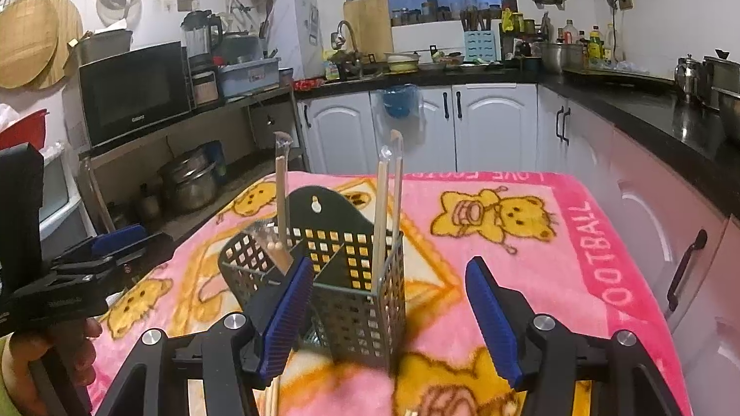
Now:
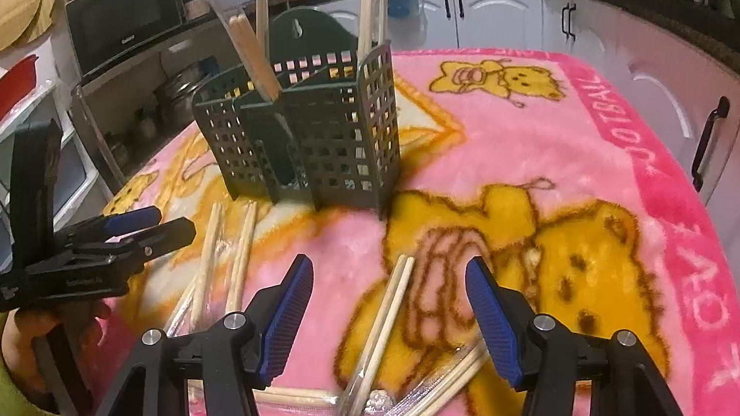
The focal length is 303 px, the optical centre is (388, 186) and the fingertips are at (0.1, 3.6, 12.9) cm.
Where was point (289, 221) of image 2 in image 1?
[311, 370]
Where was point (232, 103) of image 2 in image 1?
[261, 277]
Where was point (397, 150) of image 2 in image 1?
[403, 308]
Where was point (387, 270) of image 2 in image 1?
out of view
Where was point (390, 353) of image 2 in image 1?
out of view
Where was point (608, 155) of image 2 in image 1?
[588, 309]
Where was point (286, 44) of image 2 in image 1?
[306, 215]
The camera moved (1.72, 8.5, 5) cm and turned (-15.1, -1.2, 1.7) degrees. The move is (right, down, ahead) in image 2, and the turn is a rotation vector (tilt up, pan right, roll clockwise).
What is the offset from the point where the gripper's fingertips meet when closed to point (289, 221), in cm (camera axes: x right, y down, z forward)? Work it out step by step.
In image 1: (311, 370)
Lens distortion: too large to triangulate
Depth ≈ 25.0 cm
Right of the camera ≈ -8.6 cm
Down from the camera ≈ 3.0 cm
Offset = (right, down, depth) - fingertips = (-8.6, 3.0, 25.0) - (0.1, 3.6, 12.9) = (-8.7, -0.6, 12.1) cm
Would the fingertips close on that exact spot? no
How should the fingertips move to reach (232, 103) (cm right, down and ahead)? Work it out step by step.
In image 1: (261, 277)
Lens distortion: too large to triangulate
Depth ≈ 21.5 cm
Right of the camera ≈ -12.7 cm
Down from the camera ≈ -6.7 cm
Offset = (right, down, depth) - fingertips = (-12.7, -6.7, 21.5) - (0.1, 3.6, 12.9) = (-12.8, -10.3, 8.6) cm
Would the fingertips close on that exact spot? no
